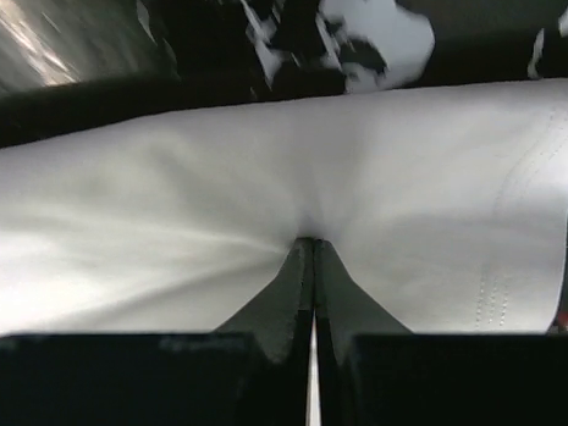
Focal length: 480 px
Is point (337, 291) less than 70 millimetres out from the lens? Yes or no?
=> No
Distance of point (561, 98) from the lens, in mm? No need to be exact.
=> Roughly 120 millimetres
Tell me how far it is between point (502, 132) and point (318, 66). [mm] No need to be exact.
=> Roughly 56 millimetres
